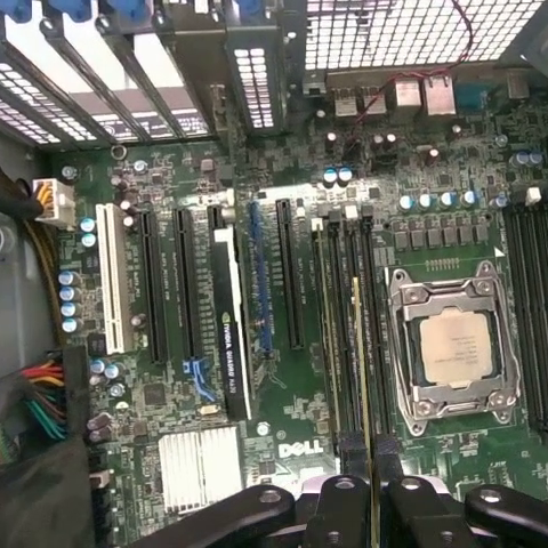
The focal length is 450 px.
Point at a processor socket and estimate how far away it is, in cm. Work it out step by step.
Position in the image: (454, 362)
Endpoints: (444, 281), (462, 414)
Size in pixels = √((462 - 444)² + (414 - 281)²) = 134 px
Real size ≈ 8.3 cm
Distance from the camera = focal length · real size / size in pixels = 450 · 8.3 / 134 = 27.9 cm
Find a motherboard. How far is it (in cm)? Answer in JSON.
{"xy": [275, 296], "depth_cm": 27.6}
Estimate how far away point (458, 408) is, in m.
0.28
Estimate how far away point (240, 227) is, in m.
0.21
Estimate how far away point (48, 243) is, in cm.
25.8
